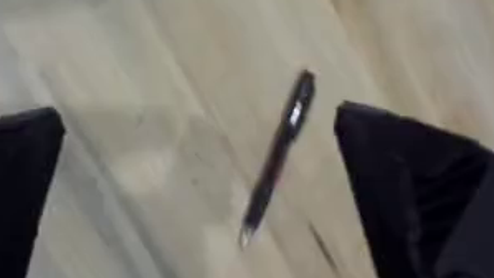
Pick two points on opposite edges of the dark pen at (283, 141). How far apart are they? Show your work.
Physical span: about 14.6 cm
Endpoints: (243, 248), (310, 73)
Apparent span = sqrt((310 - 243)^2 + (248 - 73)^2) = 187 px
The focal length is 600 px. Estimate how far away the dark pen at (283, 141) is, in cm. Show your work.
Depth = focal length * physical span / apparent span = 600 * 14.6 / 187 = 46.8 cm
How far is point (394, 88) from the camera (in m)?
0.51
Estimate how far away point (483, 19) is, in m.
0.54
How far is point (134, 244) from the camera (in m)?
0.44
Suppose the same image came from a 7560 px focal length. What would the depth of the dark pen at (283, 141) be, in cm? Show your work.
Depth = focal length * physical span / apparent span = 7560 * 14.6 / 187 = 590.2 cm
